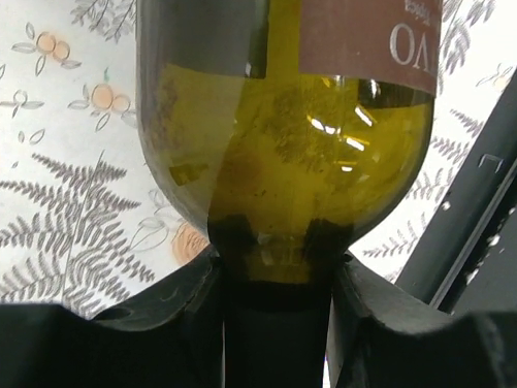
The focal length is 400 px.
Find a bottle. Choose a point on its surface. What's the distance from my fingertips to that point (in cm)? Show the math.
Where the fingertips would meet: at (278, 239), depth ≈ 14.9 cm
Bottle: at (287, 57), depth ≈ 7.8 cm
Forward = object depth - fingertip depth = 7.8 - 14.9 = -7.1 cm
Right of the fingertips ≈ 0.3 cm
Down from the fingertips ≈ -4.5 cm
Total distance = √(forward² + right² + down²) = √((-7.1)² + 0.3² + (-4.5)²) = 8.4 cm
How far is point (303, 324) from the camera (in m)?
0.103
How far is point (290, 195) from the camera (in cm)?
8.7
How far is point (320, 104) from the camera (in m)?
0.081
